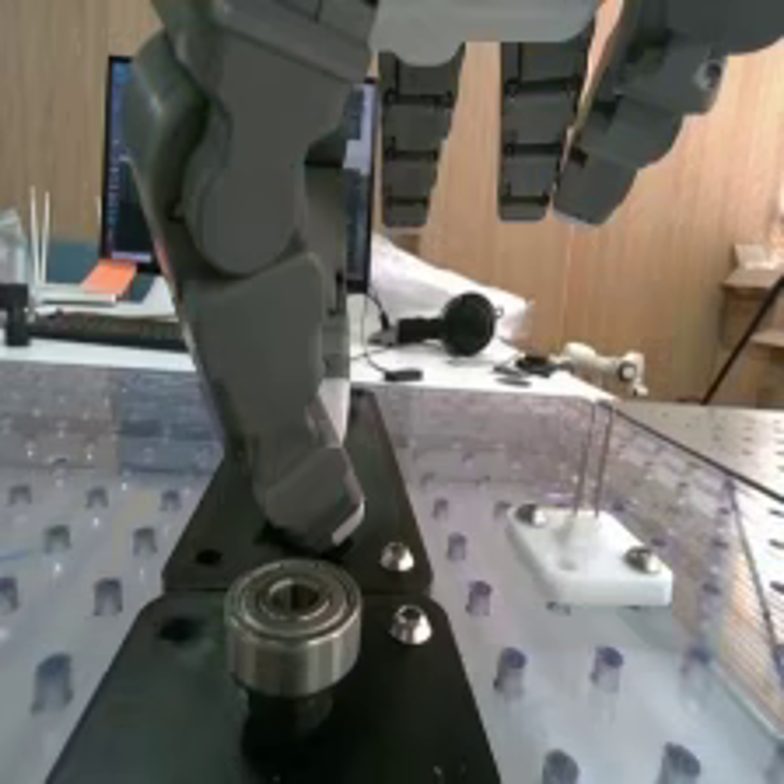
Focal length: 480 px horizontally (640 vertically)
The width across the round metal bearing works out to 2.2 cm.
The camera depth at the round metal bearing is 7.9 cm.
The z-distance from the camera to the black plate is 8.8 cm.
Between the round metal bearing and the black plate, the distance is 2.6 cm.
